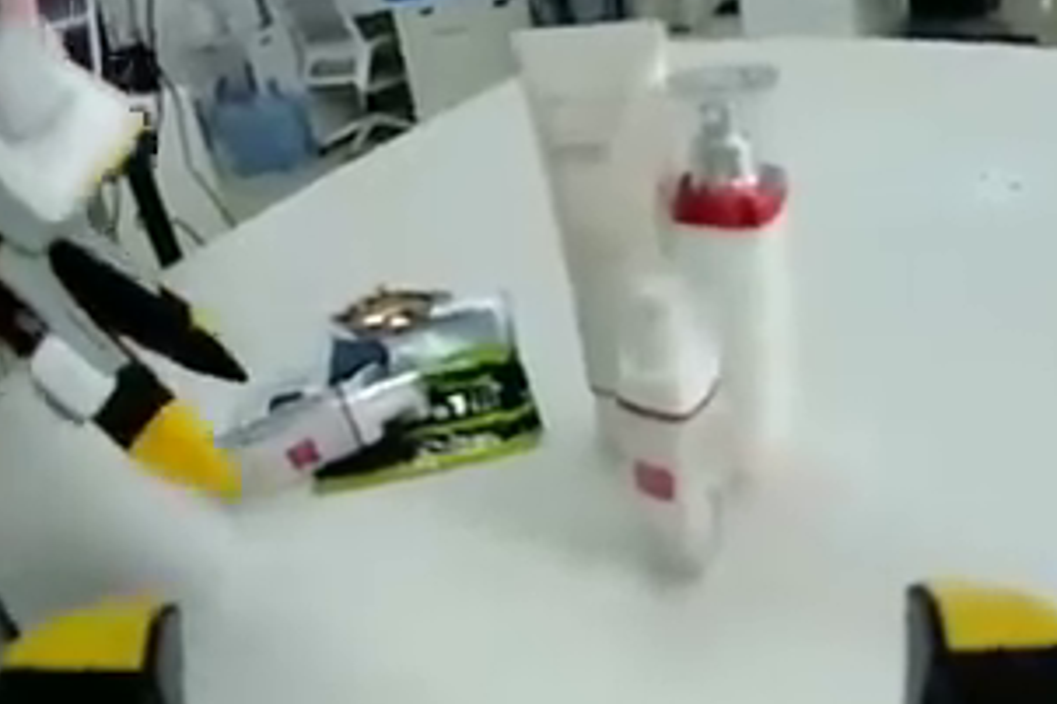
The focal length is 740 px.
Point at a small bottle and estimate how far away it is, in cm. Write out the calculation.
Pixel: (670, 359)
Endpoints: (617, 425), (715, 422)
Size in pixels = sqrt((715 - 617)^2 + (425 - 422)^2) = 98 px
Real size: about 3.1 cm
Depth = focal length * real size / size in pixels = 740 * 3.1 / 98 = 23.4 cm
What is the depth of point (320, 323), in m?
0.496
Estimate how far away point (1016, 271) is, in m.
0.385
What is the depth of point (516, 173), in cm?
69.5
